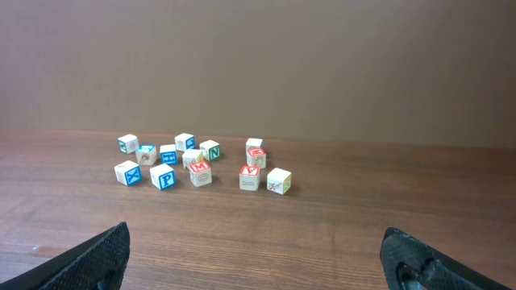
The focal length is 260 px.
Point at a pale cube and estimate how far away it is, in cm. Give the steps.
Position in the image: (250, 171)
Endpoints: (249, 166), (249, 190)
Size in the image = 190 - 166 = 24 px
Physical size ~ 4.1 cm
Distance = focal length * physical size / size in the image = 260 * 4.1 / 24 = 44.4 cm
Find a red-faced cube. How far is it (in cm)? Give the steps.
Position in the image: (199, 168)
Endpoints: (199, 162), (202, 185)
Size in the image = sqrt((202 - 199)**2 + (185 - 162)**2) = 23 px
Physical size ~ 4.0 cm
Distance = focal length * physical size / size in the image = 260 * 4.0 / 23 = 45.2 cm
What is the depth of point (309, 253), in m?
0.32
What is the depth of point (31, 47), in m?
0.60
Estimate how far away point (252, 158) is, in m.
0.49
